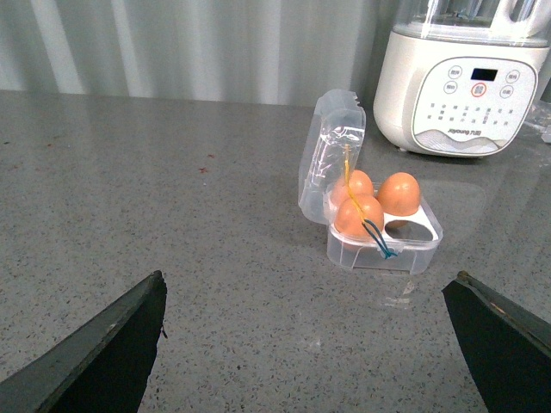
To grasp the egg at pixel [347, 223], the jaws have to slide right.
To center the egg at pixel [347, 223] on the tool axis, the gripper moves 0.053 m right and 0.087 m down.
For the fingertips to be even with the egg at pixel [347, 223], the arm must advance 0.173 m.
